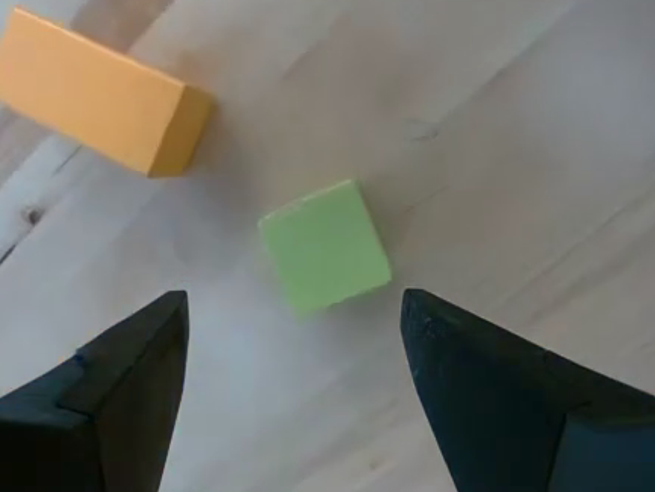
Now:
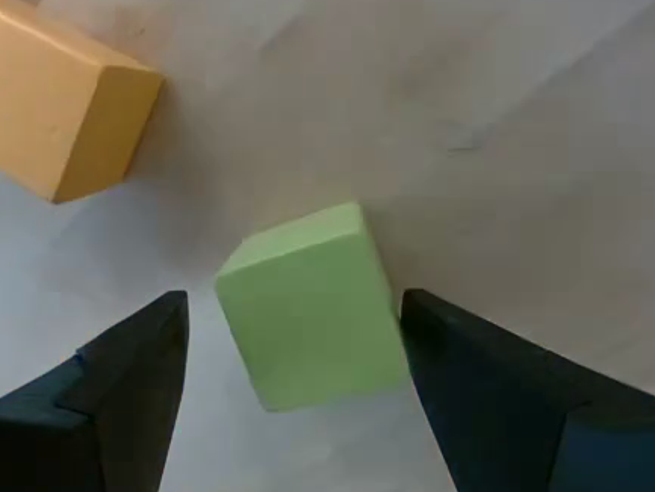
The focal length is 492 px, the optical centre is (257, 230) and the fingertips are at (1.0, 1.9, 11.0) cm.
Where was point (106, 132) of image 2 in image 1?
[181, 131]
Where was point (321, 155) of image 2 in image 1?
[326, 145]
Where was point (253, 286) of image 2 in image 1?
[284, 234]
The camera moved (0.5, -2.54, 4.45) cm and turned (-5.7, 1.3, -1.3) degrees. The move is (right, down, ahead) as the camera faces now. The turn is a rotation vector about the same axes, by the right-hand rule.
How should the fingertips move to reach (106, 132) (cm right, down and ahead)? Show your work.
Same point in image 1: (181, 131)
Lens distortion: small
With the camera's turn undone = (181, 131) rotated by (5.7, -1.3, 1.3) degrees = (170, 76)
Disparity in x = 170 - 106 = 64 px
Pixels from centre = 170 - 257 = -87 px
Depth = (focal length * move right - pixels from centre * move ahead) / disparity = (492 * 0.5 - (-87) * 4.45) / 64 = (246 - (-387.15)) / 64 = 633.15 / 64 = 9.9 cm
Right of the camera = (x - centre x) * depth / focal length = (106 - 257) * 9.9 / 492 = -3.0 cm
Down from the camera = (y - centre y) * depth / focal length = (132 - 230) * 9.9 / 492 = -2.0 cm
Offset = (right, down, depth) - fingertips = (-3.0, -2.0, 9.9) - (1.0, 1.9, 11.0) = (-4.0, -3.9, -1.1) cm
Between the fingers? no
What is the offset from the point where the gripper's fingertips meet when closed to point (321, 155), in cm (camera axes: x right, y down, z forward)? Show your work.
Same point in image 1: (326, 145)
Lens distortion: small
With the camera's turn undone = (326, 145) rotated by (5.7, -1.3, 1.3) degrees = (319, 95)
Disparity in y = 95 - 155 = -60 px
Pixels from centre = 95 - 230 = -135 px
Depth = (focal length * move down - pixels from centre * move ahead) / disparity = (492 * (-2.54) - (-135) * 4.45) / (-60) = (-1249.68 - (-600.75)) / (-60) = -648.93 / (-60) = 10.8 cm
Right of the camera = (x - centre x) * depth / focal length = (321 - 257) * 10.8 / 492 = 1.4 cm
Down from the camera = (y - centre y) * depth / focal length = (155 - 230) * 10.8 / 492 = -1.6 cm
Offset = (right, down, depth) - fingertips = (1.4, -1.6, 10.8) - (1.0, 1.9, 11.0) = (0.4, -3.5, -0.2) cm
Between the fingers? no
